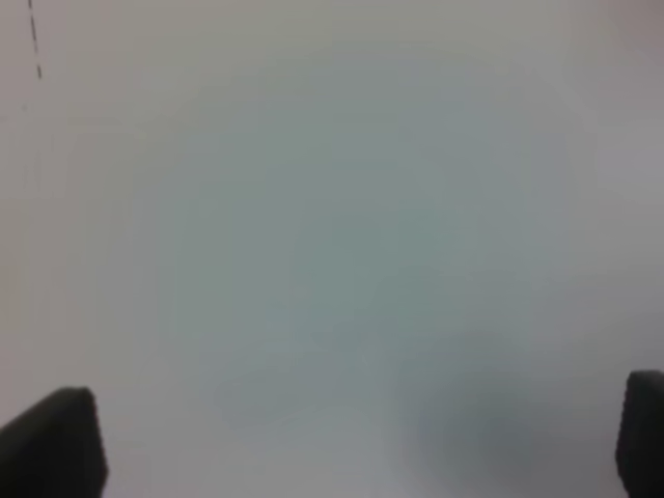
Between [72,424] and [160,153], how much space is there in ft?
1.148

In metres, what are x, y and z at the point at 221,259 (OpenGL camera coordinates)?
(-0.069, -0.004, -0.396)

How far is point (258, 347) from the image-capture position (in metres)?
0.372

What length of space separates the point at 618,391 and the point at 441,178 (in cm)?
14.7

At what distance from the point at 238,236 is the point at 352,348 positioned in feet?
0.346

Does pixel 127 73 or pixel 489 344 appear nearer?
pixel 489 344

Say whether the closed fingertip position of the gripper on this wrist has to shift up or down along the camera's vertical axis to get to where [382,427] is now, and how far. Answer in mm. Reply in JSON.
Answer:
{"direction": "down", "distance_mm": 63}

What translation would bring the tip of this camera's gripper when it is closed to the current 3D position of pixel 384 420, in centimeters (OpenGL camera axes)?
(2.5, -6.0, -21.8)

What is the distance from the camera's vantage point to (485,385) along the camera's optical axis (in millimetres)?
329

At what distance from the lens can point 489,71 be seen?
379 mm

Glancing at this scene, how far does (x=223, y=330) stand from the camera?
0.382 meters

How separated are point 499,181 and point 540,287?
6.6 cm

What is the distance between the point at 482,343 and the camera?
335 mm

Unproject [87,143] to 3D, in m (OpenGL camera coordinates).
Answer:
(-0.175, 0.079, -0.456)

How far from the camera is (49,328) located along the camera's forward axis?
16.45 inches

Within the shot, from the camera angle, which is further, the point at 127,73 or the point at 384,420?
the point at 127,73

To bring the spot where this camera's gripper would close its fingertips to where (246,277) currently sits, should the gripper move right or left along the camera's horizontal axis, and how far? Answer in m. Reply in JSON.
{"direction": "left", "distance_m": 0.057}

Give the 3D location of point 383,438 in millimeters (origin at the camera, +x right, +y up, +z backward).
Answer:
(29, -99, -335)

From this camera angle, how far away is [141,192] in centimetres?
43.0

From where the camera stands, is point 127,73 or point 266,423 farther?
point 127,73

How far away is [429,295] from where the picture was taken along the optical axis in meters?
0.351

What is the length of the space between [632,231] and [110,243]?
321 millimetres

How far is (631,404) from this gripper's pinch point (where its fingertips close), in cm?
5.1

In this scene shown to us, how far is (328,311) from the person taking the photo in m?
0.365

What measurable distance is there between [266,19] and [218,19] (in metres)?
0.038
